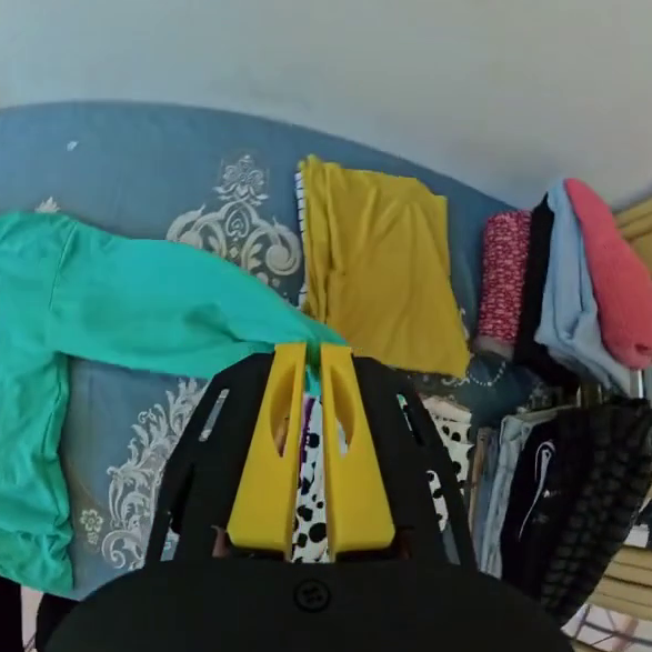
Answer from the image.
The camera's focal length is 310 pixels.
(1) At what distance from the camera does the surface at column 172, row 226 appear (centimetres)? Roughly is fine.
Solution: 53 centimetres
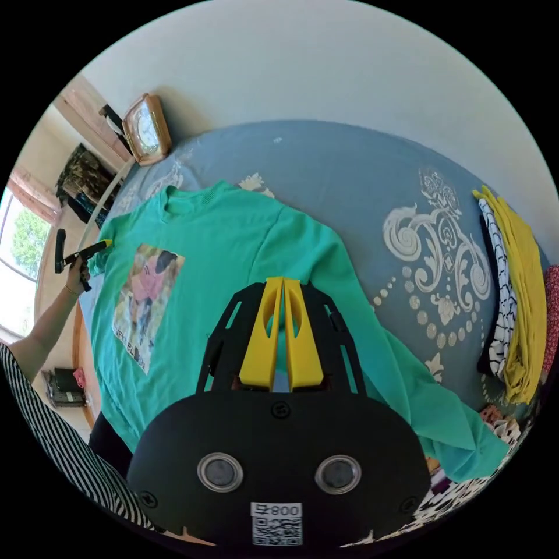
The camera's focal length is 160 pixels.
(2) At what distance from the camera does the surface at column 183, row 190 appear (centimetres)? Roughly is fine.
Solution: 38 centimetres
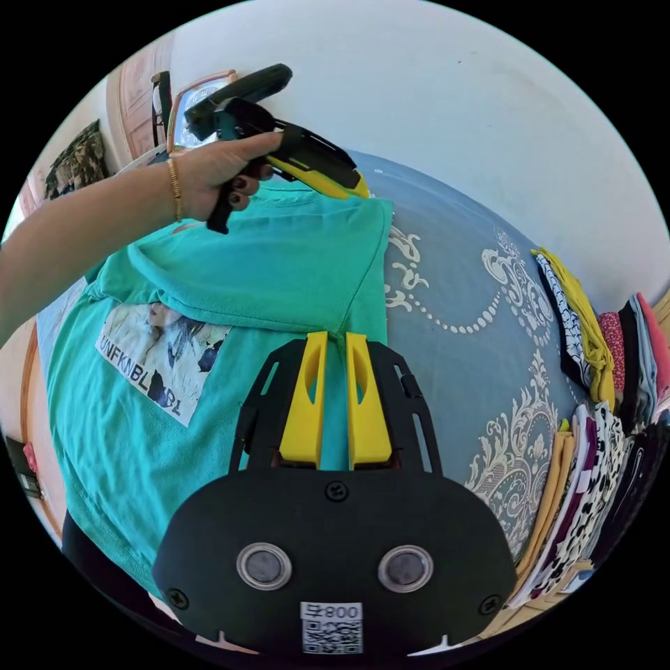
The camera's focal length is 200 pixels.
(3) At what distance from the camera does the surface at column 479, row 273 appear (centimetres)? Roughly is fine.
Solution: 30 centimetres
